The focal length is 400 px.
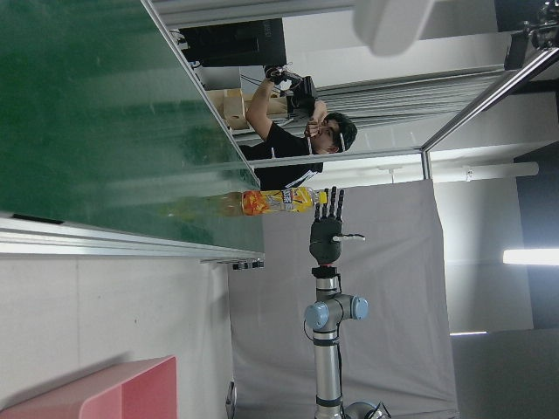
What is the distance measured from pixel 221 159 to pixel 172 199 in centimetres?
34.8

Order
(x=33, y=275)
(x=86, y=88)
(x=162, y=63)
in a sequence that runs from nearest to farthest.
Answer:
(x=86, y=88), (x=162, y=63), (x=33, y=275)

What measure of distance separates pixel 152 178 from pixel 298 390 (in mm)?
1526

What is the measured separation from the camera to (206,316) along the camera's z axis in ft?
4.500

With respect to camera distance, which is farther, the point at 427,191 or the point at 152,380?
the point at 427,191

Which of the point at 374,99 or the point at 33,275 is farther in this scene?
the point at 374,99

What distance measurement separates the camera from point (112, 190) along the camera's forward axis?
328 mm

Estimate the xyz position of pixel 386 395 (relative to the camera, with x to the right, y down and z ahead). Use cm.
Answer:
(43.9, 77.9, 168.0)

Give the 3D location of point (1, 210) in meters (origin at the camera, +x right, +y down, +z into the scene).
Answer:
(-0.143, 0.001, 0.205)

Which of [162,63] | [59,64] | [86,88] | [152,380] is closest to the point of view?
[59,64]

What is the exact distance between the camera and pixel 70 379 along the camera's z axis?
0.593 metres

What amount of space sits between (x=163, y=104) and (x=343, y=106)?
2592mm

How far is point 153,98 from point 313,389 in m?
1.562

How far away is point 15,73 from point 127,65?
17.1 cm

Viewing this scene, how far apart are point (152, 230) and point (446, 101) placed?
9.598ft

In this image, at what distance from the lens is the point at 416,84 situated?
2.722 m

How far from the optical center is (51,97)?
0.252 meters

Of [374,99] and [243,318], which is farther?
[374,99]

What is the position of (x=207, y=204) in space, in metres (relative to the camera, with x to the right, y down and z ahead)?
(-0.122, -0.008, 0.668)

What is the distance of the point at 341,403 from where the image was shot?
1268 millimetres

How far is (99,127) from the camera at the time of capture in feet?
1.025

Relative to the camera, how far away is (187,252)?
0.535 meters

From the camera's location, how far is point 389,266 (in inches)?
68.34
